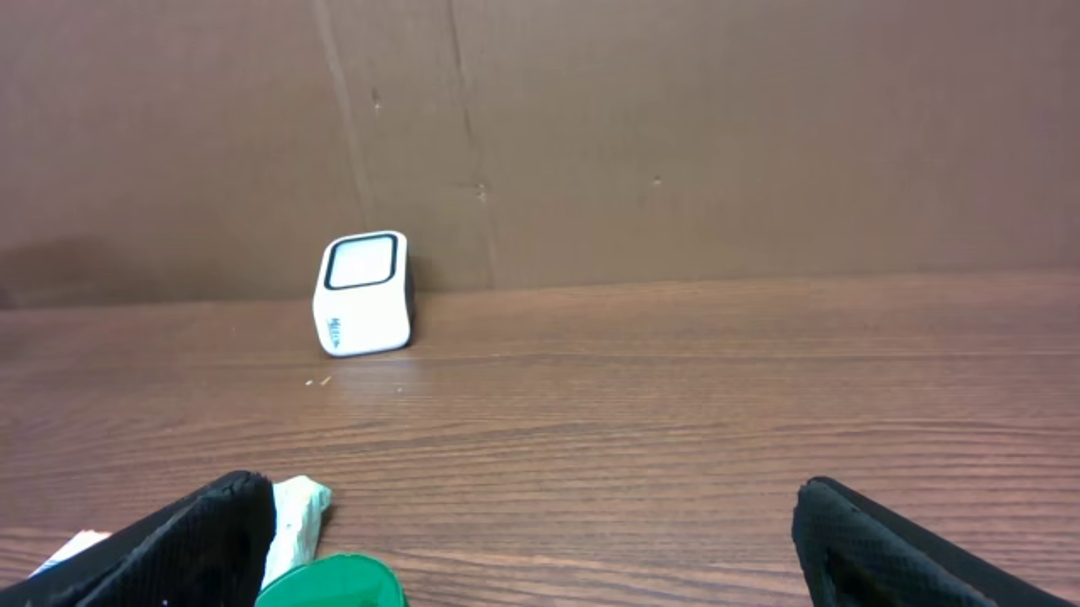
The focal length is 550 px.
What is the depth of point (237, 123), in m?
0.629
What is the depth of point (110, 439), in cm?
45.8
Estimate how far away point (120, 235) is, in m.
0.733
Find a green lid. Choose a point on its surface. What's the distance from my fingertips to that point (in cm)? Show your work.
Where the fingertips would meet: at (533, 501), depth ≈ 9.5 cm
Green lid: at (346, 580), depth ≈ 20.4 cm
Ahead = object depth - fingertip depth = 20.4 - 9.5 = 10.9 cm
Right of the fingertips ≈ -7.1 cm
Down from the fingertips ≈ 7.1 cm
Total distance = √(ahead² + right² + down²) = √(10.9² + (-7.1)² + 7.1²) = 14.8 cm
